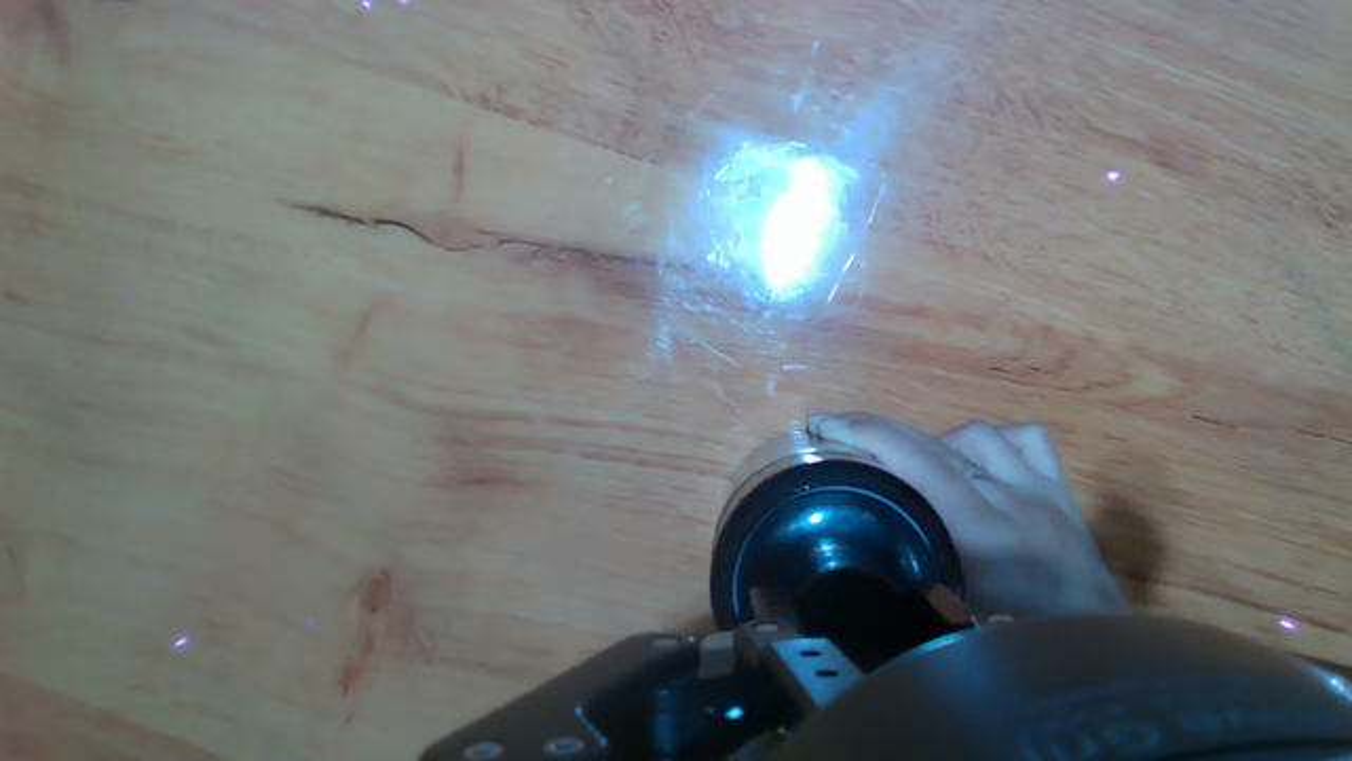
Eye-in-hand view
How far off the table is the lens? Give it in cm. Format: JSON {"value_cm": 36.3}
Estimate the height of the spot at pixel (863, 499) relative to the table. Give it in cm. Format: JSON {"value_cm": 10.3}
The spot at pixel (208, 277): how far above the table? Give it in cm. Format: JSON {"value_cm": 0.0}
